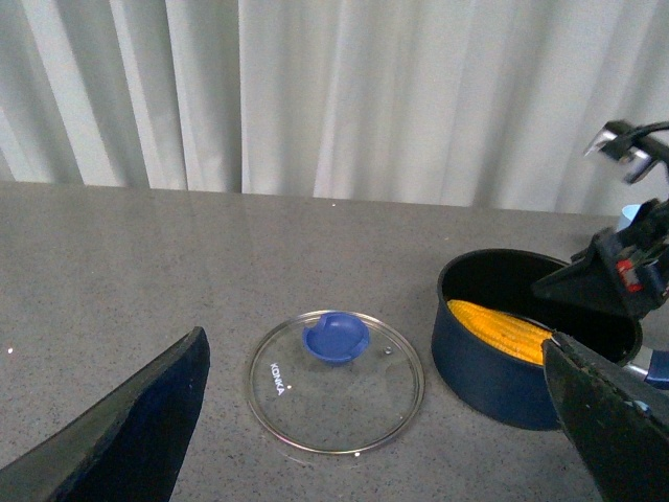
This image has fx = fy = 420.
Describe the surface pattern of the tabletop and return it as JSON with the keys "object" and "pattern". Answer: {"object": "tabletop", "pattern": "speckled"}
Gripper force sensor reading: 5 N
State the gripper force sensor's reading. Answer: 5 N
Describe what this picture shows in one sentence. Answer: A dark blue pot with a yellow, corn-like object inside sits on a speckled grey table beside a round lid with a blue knob, with a blurry robot gripper at the right and a pale curtain behind.
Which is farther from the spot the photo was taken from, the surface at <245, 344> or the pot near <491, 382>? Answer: surface at <245, 344>
